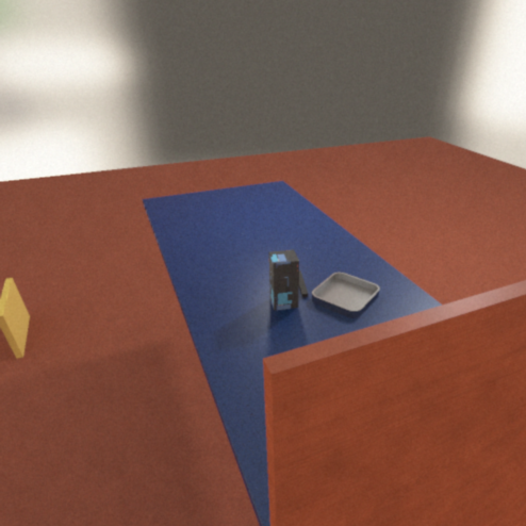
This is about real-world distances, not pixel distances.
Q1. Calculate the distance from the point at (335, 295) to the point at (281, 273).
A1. around 0.21 metres

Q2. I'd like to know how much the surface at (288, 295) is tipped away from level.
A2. around 90 deg

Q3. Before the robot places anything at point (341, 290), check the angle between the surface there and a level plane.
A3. around 0 deg

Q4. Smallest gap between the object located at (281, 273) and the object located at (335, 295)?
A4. around 0.05 metres

